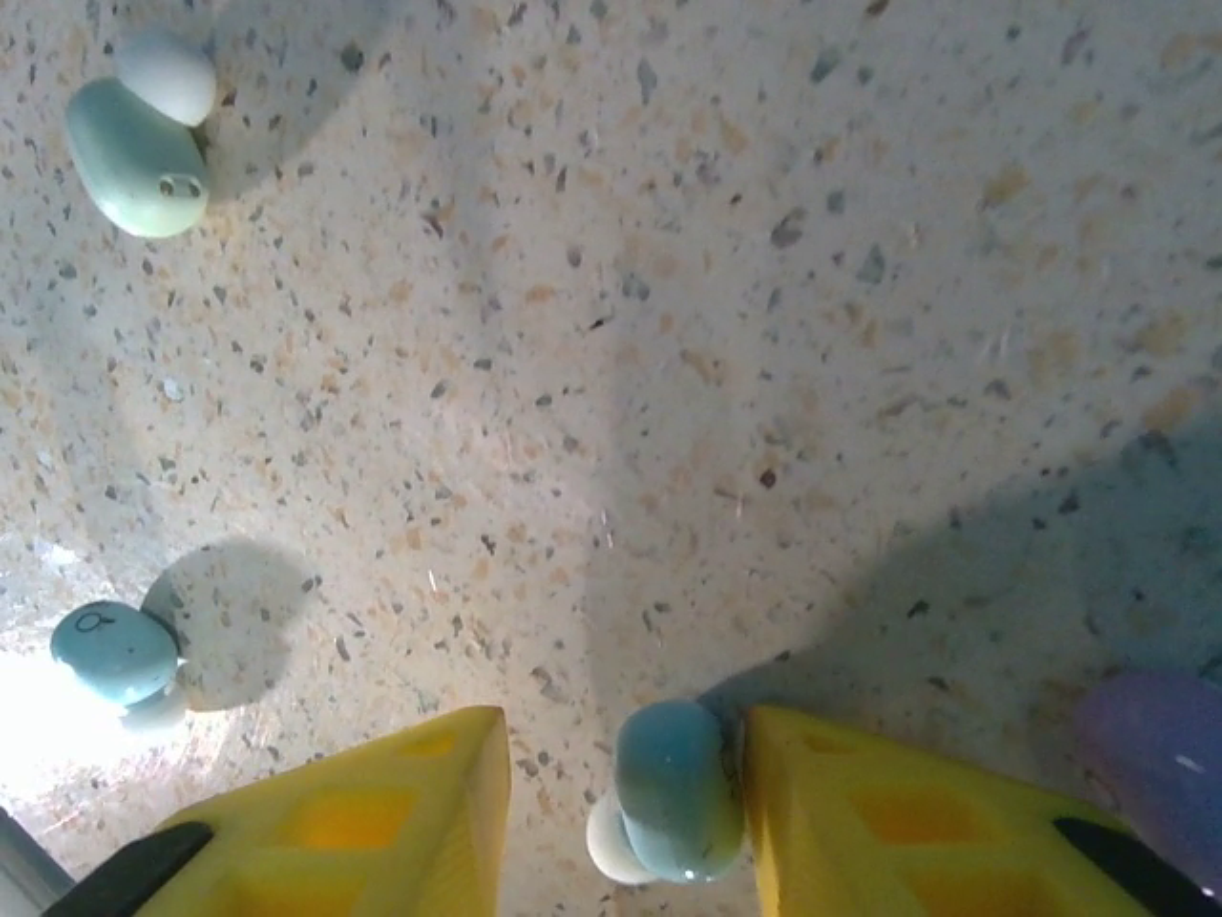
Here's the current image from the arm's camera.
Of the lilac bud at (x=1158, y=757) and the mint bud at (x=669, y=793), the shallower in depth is the lilac bud.
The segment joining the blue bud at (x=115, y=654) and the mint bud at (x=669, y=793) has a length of 4 inches.
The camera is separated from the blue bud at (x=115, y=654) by 5 inches.
